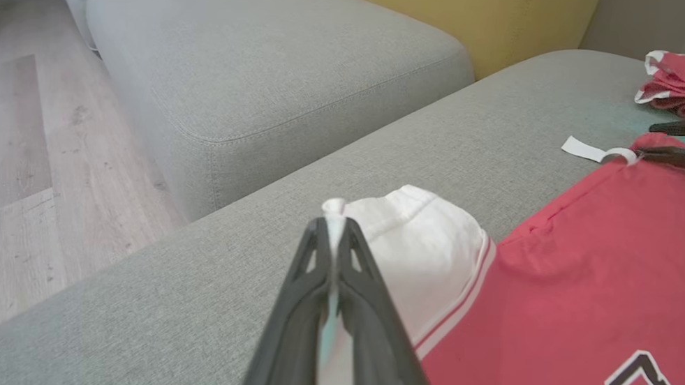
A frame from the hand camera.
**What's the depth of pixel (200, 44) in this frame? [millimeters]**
590 mm

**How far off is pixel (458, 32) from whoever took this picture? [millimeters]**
699 mm

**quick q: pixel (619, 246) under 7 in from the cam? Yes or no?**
no

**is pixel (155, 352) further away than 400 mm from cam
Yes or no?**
no

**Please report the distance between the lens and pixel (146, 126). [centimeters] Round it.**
57 cm

